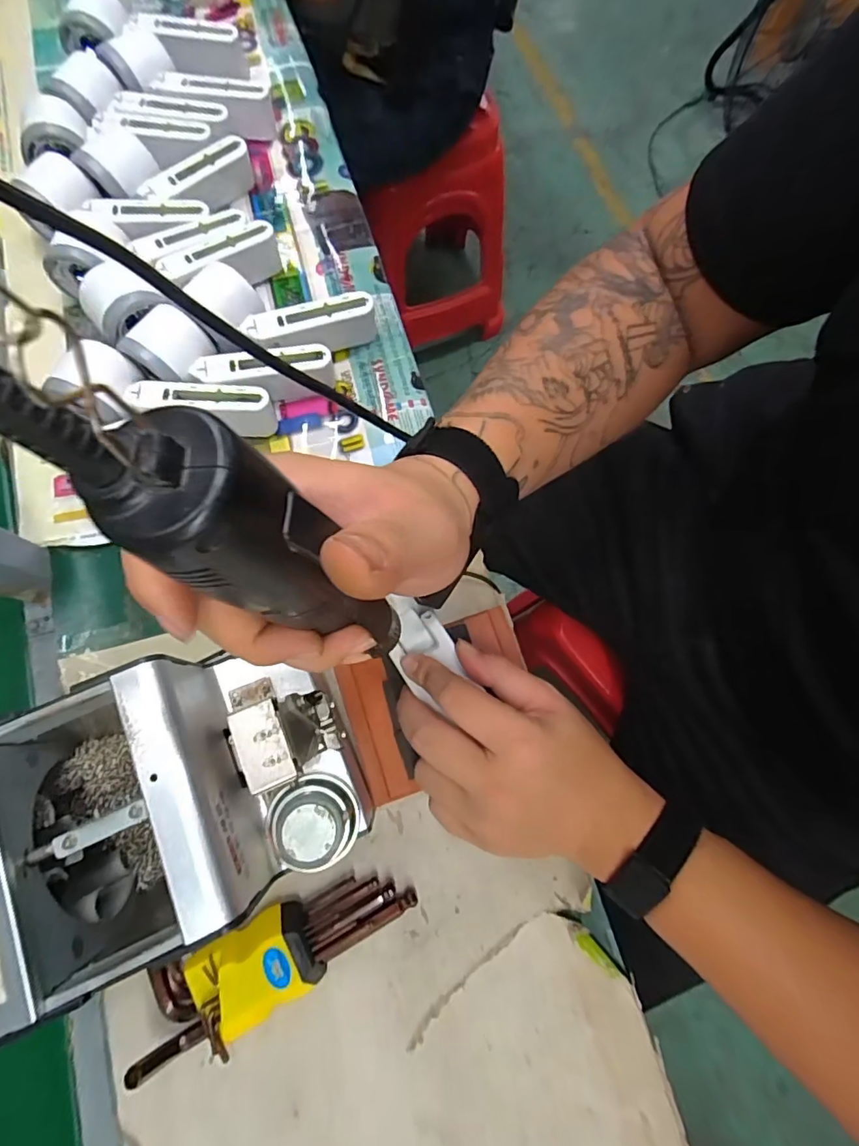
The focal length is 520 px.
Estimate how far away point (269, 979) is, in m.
0.304
